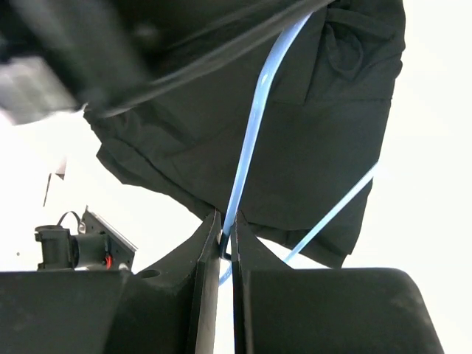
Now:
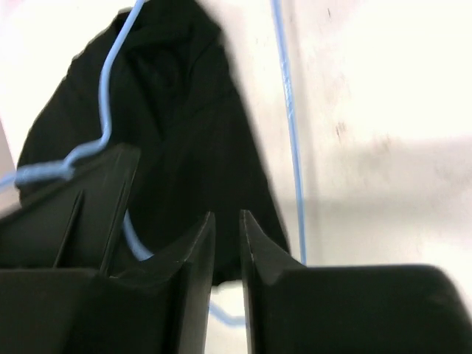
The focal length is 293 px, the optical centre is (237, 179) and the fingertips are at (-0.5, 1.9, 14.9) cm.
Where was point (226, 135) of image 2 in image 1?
[365, 132]
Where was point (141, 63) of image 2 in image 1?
[332, 37]
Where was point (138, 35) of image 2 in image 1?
[343, 14]
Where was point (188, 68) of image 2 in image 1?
[368, 64]
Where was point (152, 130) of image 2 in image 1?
[300, 93]
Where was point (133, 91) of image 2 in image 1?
[309, 55]
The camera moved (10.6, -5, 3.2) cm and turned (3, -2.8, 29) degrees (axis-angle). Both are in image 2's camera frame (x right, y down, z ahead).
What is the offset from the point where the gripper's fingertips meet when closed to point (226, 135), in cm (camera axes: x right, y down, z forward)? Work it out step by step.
Match in image 1: (365, 132)
Lens distortion: small
Without the rotation = (365, 132) rotated by (-3, 2.8, -29) degrees = (344, 86)
Disparity in x = 344 - 226 = 118 px
Pixels from centre = 344 - 237 = 107 px
Depth = (focal length * move right - pixels from centre * move ahead) / disparity = (293 * 10.6 - 107 * 3.2) / 118 = (3105.8 - 342.4) / 118 = 2763.4 / 118 = 23.4 cm
Right of the camera = (x - centre x) * depth / focal length = (226 - 237) * 23.4 / 293 = -0.9 cm
Down from the camera = (y - centre y) * depth / focal length = (135 - 179) * 23.4 / 293 = -3.5 cm
Offset = (right, down, depth) - fingertips = (-0.9, -3.5, 23.4) - (-0.5, 1.9, 14.9) = (-0.4, -5.4, 8.5) cm
Between the fingers? no
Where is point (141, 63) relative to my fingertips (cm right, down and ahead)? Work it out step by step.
Match in image 1: (332, 37)
Lens distortion: small
Without the rotation = (332, 37) rotated by (-3, 2.8, -29) degrees = (268, 23)
Disparity in x = 268 - 141 = 127 px
Pixels from centre = 268 - 237 = 31 px
Depth = (focal length * move right - pixels from centre * move ahead) / disparity = (293 * 10.6 - 31 * 3.2) / 127 = (3105.8 - 99.2) / 127 = 3006.6 / 127 = 23.7 cm
Right of the camera ≈ -7.9 cm
Down from the camera ≈ -9.5 cm
Offset = (right, down, depth) - fingertips = (-7.9, -9.5, 23.7) - (-0.5, 1.9, 14.9) = (-7.4, -11.4, 8.8) cm
Between the fingers? no
